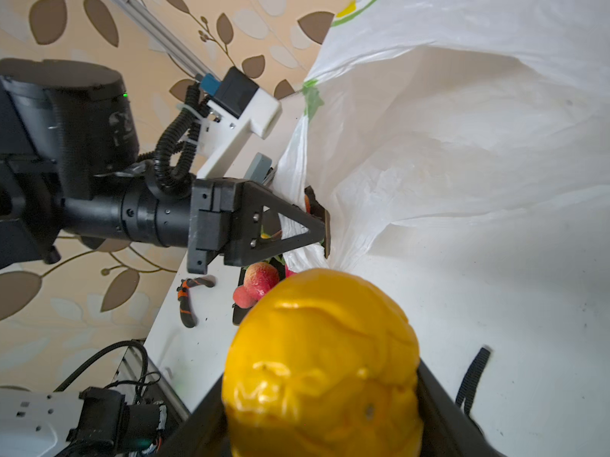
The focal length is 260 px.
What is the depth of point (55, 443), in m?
0.332
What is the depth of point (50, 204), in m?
0.184
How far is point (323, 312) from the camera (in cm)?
7.0
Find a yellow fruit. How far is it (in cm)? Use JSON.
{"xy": [321, 356], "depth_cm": 6.3}
